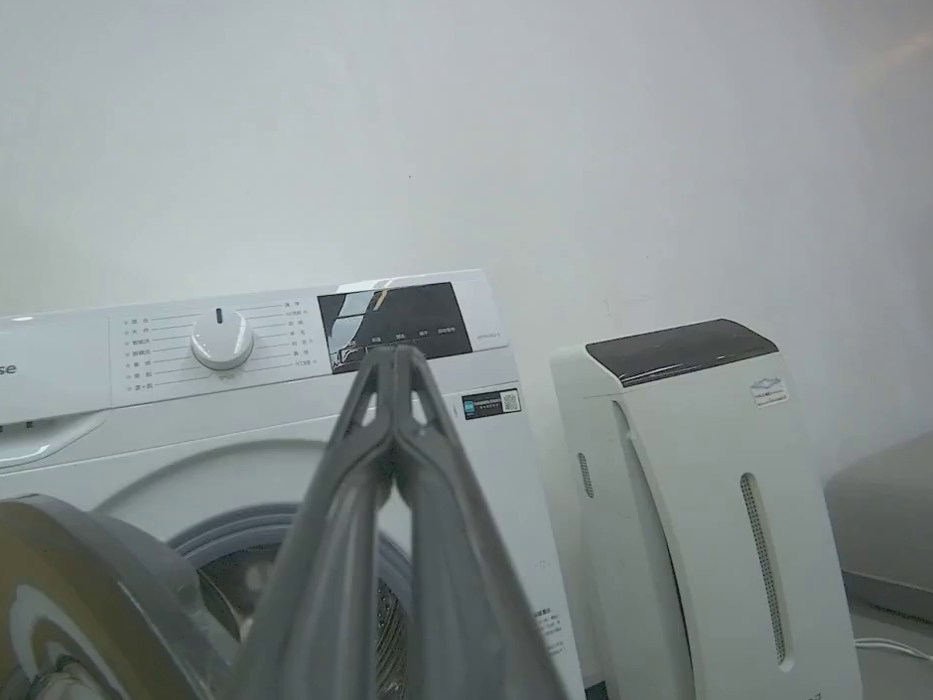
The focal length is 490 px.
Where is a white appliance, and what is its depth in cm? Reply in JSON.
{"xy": [696, 503], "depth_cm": 72.4}
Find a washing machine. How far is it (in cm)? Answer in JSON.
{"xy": [21, 386], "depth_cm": 40.8}
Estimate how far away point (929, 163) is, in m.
1.461
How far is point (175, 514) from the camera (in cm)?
42.5
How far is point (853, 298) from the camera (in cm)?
132.9
